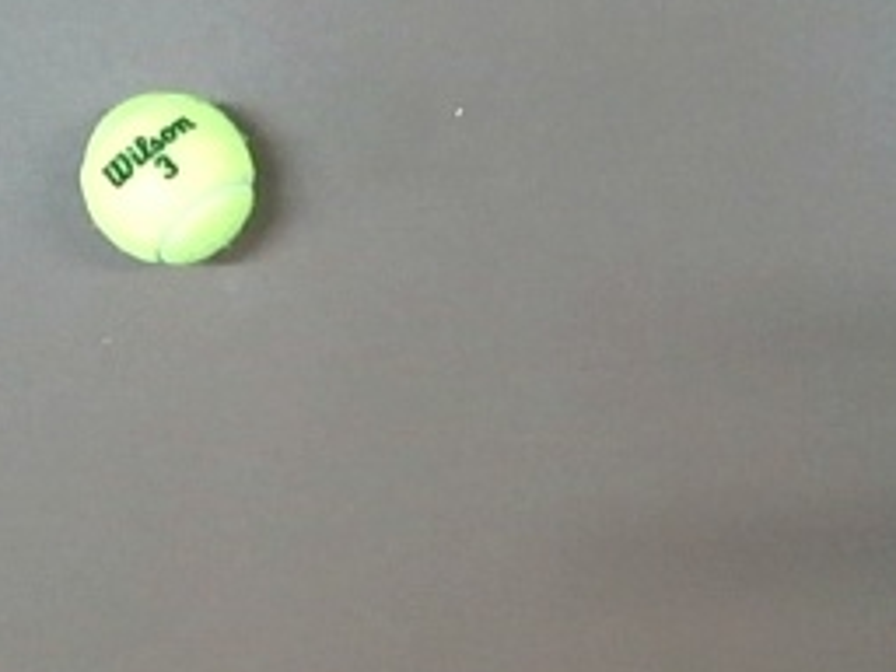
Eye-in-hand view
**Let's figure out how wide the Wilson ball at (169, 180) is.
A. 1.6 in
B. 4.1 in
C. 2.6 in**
C. 2.6 in

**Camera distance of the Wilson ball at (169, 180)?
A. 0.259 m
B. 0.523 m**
B. 0.523 m

